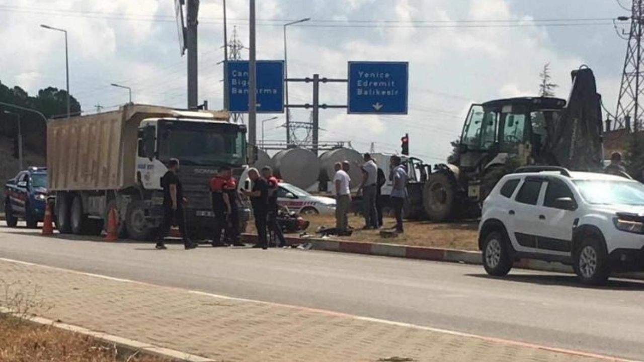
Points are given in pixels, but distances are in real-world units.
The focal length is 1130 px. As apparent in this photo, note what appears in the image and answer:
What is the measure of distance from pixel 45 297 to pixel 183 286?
9.60ft

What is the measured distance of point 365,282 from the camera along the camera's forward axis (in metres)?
16.5

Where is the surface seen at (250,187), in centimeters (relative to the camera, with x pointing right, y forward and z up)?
(-159, 2528, -14)

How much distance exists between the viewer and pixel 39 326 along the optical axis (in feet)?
32.9

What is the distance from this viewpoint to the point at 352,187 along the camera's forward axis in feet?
167

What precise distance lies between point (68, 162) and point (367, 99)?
15707 millimetres

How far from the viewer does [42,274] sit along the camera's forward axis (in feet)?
51.4

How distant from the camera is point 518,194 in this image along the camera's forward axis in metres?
18.6

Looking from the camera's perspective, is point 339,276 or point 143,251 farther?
point 143,251

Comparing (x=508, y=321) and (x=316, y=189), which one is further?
(x=316, y=189)

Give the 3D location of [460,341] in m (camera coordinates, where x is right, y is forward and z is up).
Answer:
(1.21, 9.88, -1.40)

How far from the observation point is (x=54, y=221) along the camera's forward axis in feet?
112

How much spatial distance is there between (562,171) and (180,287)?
6671 millimetres

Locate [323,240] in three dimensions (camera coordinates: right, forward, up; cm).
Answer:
(4, 2591, -135)

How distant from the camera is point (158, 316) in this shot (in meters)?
11.2

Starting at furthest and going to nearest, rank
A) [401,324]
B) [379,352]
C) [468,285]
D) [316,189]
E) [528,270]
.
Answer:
[316,189], [528,270], [468,285], [401,324], [379,352]

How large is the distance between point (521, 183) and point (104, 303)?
863 centimetres

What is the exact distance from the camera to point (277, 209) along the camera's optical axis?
25938 millimetres

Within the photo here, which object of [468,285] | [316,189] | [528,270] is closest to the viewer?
[468,285]

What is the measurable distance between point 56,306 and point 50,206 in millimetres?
21187

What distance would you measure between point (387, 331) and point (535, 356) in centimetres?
175

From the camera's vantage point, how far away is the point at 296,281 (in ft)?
53.8

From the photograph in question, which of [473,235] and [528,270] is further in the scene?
[473,235]
